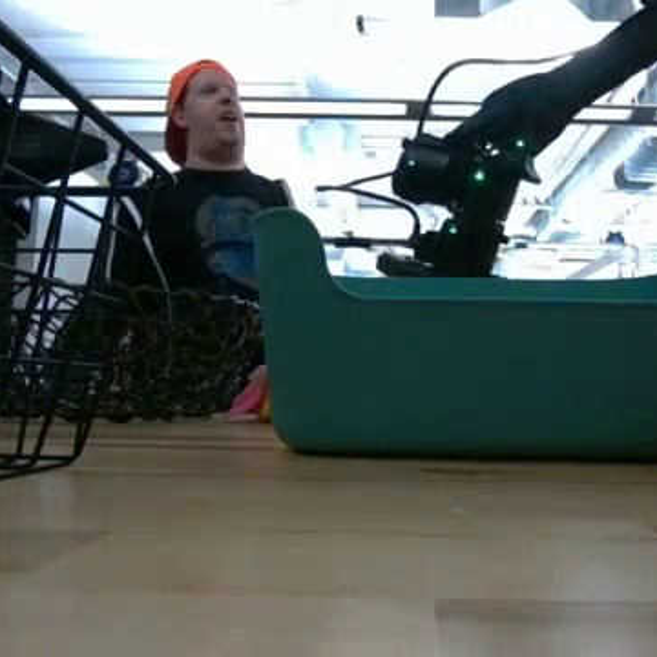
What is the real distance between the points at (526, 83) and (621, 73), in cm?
8.6
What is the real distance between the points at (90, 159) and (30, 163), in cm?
3.6
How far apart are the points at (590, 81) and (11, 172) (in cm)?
47.6
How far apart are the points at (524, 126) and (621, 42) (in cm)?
10.8
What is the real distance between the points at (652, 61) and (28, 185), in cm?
53.0
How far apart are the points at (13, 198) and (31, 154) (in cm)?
4.5
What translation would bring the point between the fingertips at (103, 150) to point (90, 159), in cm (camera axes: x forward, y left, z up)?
-0.5, 0.6, -0.8
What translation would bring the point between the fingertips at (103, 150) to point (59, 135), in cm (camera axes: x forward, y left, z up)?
-1.4, 2.2, 0.5
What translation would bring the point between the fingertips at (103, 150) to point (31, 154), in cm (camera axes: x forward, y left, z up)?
-2.6, 3.3, -1.0
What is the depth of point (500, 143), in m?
0.58
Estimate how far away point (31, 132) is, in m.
0.39
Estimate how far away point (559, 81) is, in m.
0.56
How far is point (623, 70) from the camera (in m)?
0.55
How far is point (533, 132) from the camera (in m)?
0.58
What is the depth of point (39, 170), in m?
0.40
